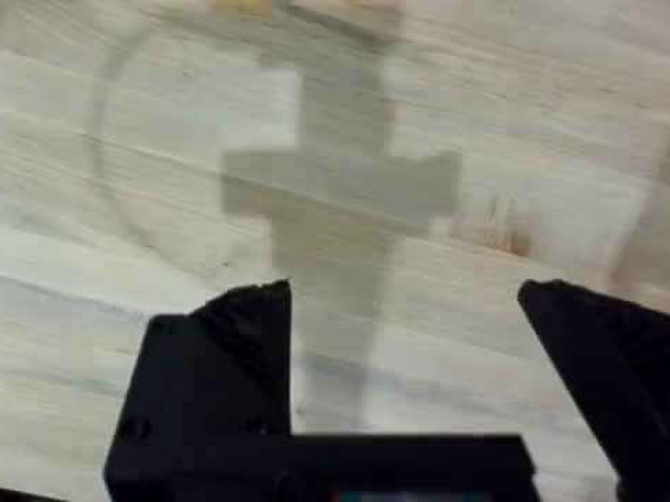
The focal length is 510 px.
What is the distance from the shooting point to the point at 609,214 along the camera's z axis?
0.456m

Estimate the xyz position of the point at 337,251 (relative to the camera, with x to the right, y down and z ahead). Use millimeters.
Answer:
(1, 1, 442)

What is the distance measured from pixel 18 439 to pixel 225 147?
345 mm

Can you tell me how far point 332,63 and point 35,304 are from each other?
32.7cm

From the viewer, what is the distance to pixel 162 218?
16.43 inches

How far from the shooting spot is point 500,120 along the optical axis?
0.424m

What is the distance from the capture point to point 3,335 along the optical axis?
1.415 feet

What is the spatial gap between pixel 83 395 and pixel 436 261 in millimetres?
346

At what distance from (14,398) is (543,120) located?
1.725 feet

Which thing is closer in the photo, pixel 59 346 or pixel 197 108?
pixel 197 108

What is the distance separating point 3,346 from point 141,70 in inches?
10.87

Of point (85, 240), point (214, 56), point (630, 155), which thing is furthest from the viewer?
point (630, 155)

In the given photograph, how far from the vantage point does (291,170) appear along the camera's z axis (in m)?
0.418

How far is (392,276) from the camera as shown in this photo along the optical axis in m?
0.453

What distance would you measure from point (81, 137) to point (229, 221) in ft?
0.444

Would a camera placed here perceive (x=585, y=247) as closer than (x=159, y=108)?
No

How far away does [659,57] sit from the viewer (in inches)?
16.66

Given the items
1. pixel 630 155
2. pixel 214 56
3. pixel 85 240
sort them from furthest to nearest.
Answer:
1. pixel 630 155
2. pixel 85 240
3. pixel 214 56

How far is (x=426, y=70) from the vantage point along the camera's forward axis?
40.7 cm

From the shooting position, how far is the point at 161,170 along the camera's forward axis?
1.333 feet

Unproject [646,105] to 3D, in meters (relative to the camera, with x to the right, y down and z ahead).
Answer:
(0.249, -0.117, 0.433)

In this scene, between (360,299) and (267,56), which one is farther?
(360,299)

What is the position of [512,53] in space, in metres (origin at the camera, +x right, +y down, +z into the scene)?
(0.137, -0.153, 0.411)
